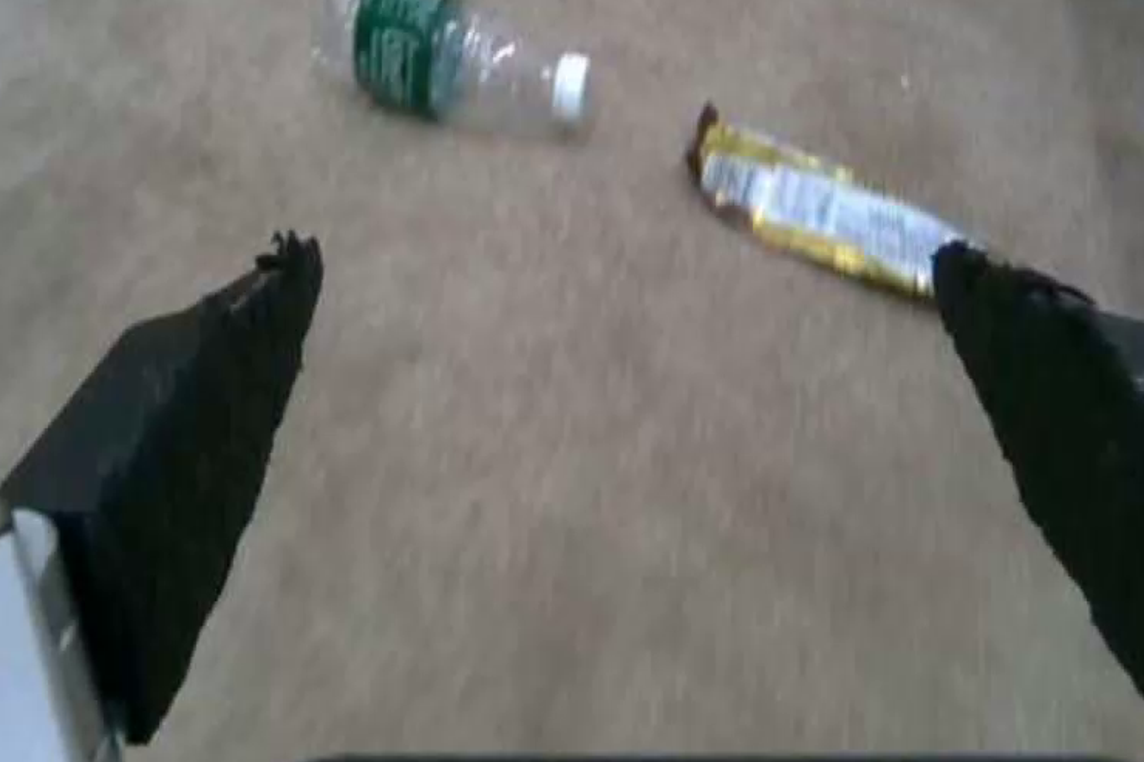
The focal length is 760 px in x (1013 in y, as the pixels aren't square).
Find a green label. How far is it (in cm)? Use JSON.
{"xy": [410, 40], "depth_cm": 46.2}
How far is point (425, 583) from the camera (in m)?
0.305
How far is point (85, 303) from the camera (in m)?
0.381
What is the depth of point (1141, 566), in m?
0.084
